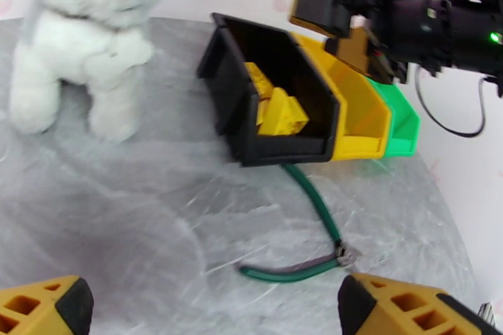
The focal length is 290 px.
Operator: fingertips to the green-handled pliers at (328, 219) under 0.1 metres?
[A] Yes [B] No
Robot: B
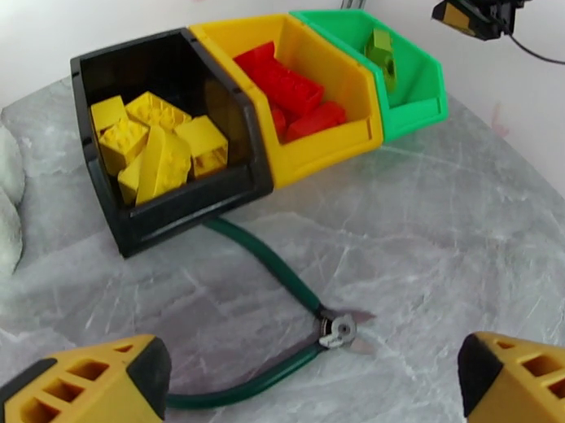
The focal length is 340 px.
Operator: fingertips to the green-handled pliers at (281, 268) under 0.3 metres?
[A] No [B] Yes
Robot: B
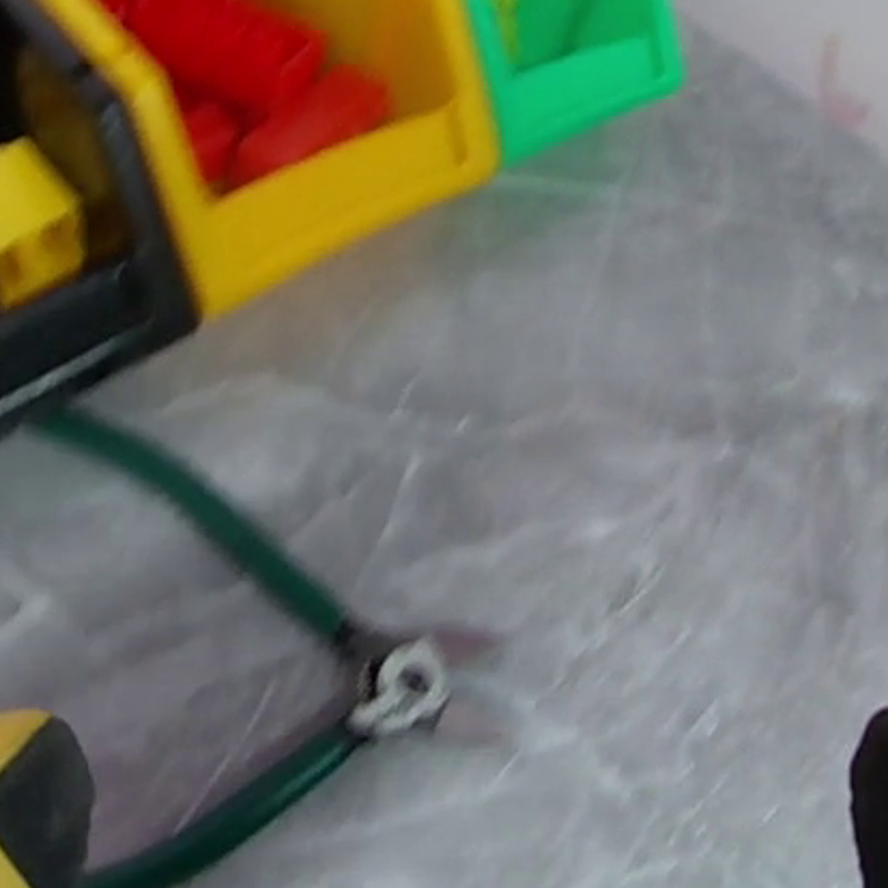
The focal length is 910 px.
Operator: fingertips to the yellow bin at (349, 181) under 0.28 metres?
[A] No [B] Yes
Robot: B
